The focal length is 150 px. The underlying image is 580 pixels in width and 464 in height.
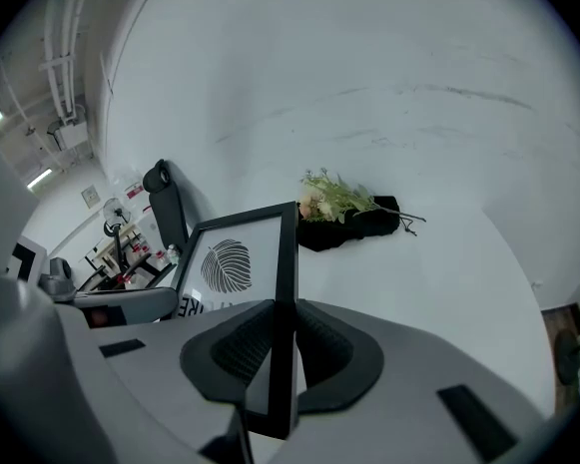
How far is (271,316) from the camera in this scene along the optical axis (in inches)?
3.97

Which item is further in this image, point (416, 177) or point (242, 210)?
point (242, 210)

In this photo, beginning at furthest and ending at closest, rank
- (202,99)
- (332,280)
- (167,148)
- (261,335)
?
(167,148), (202,99), (332,280), (261,335)

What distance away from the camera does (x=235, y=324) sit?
0.07 m

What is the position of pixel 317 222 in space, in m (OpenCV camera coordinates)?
(0.071, -0.025, 0.377)

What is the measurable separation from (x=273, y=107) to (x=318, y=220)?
35.5cm

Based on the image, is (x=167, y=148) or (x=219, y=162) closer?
(x=219, y=162)

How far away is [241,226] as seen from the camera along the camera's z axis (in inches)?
6.19

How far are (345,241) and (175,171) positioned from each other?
3.333 feet

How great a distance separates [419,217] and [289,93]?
478mm

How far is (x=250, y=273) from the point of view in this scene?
13.3 centimetres

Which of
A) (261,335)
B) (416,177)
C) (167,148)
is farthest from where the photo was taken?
(167,148)

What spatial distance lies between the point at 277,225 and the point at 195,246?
105mm

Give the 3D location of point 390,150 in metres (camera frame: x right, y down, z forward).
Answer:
(0.257, -0.204, 0.312)

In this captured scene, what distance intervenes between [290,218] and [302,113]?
1.206ft

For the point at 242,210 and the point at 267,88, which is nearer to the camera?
the point at 267,88

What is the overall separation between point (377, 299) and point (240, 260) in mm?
224

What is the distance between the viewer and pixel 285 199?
546 mm

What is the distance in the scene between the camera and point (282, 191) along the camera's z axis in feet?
1.74

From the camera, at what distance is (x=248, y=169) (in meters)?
0.53

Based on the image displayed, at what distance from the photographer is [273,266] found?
13.0 centimetres

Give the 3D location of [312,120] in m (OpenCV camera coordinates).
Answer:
(0.064, -0.300, 0.346)

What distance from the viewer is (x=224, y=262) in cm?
14.4
